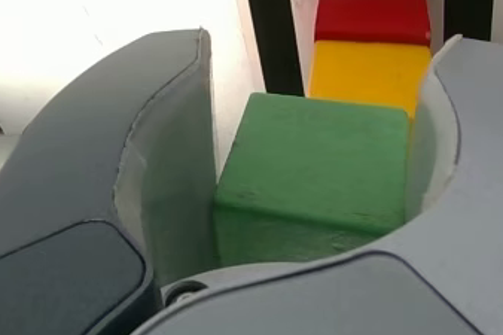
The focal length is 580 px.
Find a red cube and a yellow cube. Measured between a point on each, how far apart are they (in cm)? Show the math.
Red cube: pixel (363, 12), depth ~ 21.4 cm
Yellow cube: pixel (372, 73), depth ~ 19.1 cm
Offset in the image plane ~ 2.3 cm
Depth offset = 21.4 - 19.1 = 2.3 cm
Straight-line distance = sqrt(offset in the image plane**2 + depth offset**2) = sqrt(2.3**2 + 2.3**2) = 3.3 cm
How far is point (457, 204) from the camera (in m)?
0.067
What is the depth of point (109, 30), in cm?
27.7
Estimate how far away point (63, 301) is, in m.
0.066
